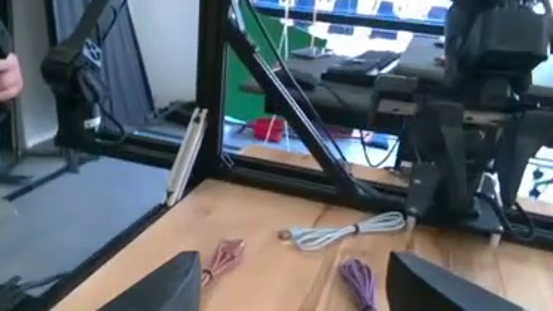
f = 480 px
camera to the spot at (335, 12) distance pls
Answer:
354.2 centimetres
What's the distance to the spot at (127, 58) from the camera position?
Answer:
338.5 centimetres
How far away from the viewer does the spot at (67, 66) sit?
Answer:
74.5 centimetres
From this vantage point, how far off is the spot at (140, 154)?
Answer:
78.4 centimetres
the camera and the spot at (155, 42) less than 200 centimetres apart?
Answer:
No
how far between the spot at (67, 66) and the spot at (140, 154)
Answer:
17.5 centimetres
